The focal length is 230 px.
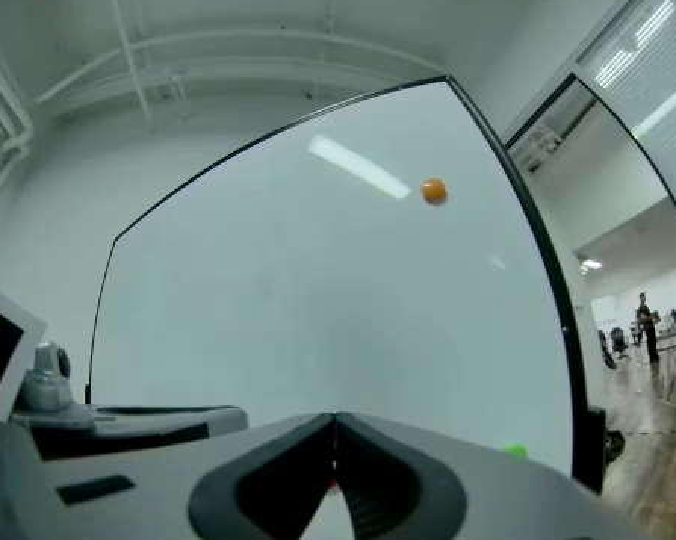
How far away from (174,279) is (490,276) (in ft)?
1.700

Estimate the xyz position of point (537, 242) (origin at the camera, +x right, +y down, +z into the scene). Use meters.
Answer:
(0.221, -0.036, 0.207)

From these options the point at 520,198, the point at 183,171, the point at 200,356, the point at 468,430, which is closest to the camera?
the point at 468,430

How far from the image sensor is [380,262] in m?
0.265

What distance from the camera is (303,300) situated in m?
0.282

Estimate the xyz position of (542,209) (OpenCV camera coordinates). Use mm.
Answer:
(2260, -737, 2034)

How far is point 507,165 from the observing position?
25.1cm

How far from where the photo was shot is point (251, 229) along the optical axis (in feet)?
1.187

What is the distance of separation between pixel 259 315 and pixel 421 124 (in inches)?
14.90

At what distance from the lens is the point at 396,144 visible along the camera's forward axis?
324mm

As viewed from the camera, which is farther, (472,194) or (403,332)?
(472,194)

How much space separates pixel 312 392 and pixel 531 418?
232 millimetres

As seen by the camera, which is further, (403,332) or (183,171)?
(183,171)

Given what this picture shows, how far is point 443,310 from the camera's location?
22.0 centimetres

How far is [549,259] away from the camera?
7.72 inches

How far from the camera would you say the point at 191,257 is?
15.68 inches

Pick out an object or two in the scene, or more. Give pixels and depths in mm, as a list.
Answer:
- orange magnet (434, 191): 270 mm

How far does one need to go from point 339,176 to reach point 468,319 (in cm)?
26.4
